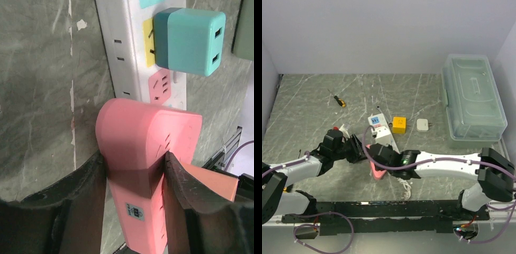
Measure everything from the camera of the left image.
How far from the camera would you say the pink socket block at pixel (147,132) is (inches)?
4.3 inches
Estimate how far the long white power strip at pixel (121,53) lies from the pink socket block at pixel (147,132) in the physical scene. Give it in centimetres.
8.2 centimetres
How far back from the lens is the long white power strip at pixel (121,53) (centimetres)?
16.7 centimetres
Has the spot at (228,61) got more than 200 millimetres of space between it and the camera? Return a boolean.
true
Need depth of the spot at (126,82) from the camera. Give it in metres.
0.180 metres
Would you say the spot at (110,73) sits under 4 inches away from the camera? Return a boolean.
false
